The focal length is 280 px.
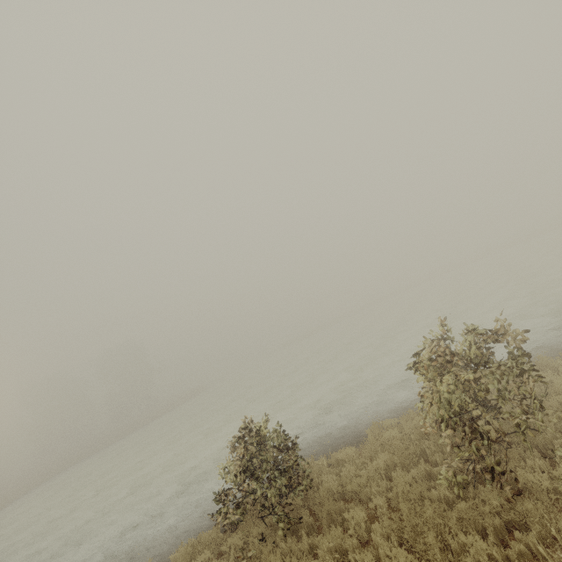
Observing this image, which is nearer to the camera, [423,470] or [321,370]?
[423,470]

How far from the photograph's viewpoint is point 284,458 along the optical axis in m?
7.61

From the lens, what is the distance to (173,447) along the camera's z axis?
2138cm

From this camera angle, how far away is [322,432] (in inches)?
454

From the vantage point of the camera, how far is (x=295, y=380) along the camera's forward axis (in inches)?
1006

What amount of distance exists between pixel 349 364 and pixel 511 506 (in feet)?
58.3

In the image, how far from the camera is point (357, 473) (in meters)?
7.38

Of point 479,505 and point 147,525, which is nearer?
point 479,505

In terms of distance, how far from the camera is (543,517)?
4.42m

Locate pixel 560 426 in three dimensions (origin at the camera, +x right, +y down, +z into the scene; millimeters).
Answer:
(5968, 3101, 5996)

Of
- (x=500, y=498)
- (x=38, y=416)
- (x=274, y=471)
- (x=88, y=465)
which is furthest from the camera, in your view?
(x=38, y=416)

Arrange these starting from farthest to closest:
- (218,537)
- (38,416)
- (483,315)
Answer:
(38,416) → (483,315) → (218,537)

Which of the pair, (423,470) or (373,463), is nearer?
(423,470)

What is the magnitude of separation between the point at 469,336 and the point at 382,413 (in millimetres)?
6232

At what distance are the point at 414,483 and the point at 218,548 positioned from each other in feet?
17.6

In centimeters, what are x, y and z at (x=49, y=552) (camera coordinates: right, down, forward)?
(-1028, 1207, 1248)

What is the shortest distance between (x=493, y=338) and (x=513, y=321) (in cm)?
1161

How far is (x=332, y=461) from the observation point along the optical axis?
8125 millimetres

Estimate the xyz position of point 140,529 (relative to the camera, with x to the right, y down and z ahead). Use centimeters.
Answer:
(-533, 941, 1062)

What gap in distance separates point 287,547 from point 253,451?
1.95 metres
